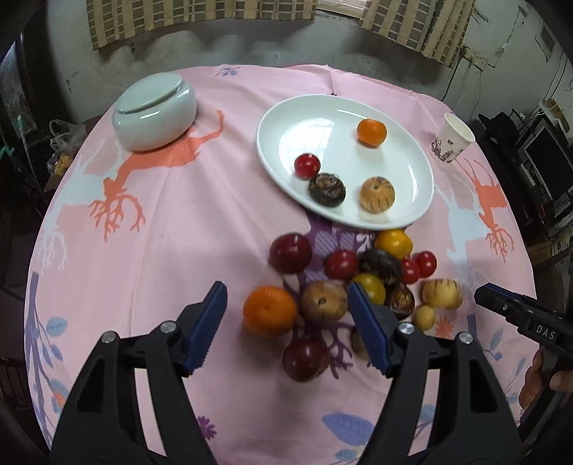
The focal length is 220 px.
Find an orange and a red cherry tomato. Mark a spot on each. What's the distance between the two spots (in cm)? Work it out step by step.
Orange: at (269, 309), depth: about 16.7 cm
Red cherry tomato: at (307, 165), depth: about 24.2 cm
Gap in the image plane: about 14.0 cm
Depth gap = 24.2 - 16.7 = 7.5 cm
Distance = sqrt(gap in the image plane^2 + depth gap^2) = sqrt(14.0^2 + 7.5^2) = 15.9 cm
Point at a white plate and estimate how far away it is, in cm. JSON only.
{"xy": [319, 125], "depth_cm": 31.6}
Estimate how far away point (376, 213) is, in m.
0.241
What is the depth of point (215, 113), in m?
0.301
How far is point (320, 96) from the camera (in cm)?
32.0
